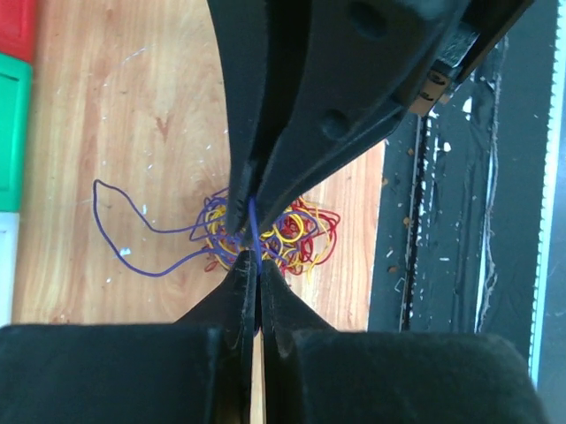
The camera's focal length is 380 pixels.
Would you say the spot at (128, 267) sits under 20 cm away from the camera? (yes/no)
no

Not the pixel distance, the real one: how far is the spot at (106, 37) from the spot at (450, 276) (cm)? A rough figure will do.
38 cm

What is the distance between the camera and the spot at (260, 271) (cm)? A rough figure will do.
12 cm

